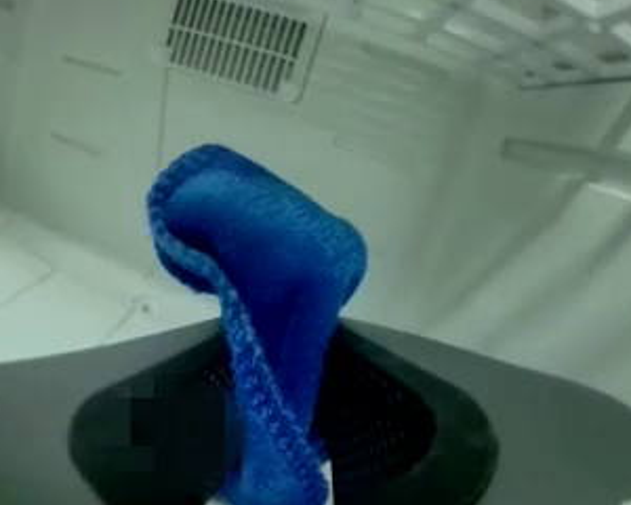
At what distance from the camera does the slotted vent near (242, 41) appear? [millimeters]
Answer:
161
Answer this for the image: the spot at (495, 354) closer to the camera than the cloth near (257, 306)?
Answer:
no
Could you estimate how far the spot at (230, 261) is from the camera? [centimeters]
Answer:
9.7
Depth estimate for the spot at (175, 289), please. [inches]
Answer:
8.9
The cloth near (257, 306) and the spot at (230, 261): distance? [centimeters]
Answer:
1.6
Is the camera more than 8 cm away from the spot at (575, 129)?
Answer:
yes
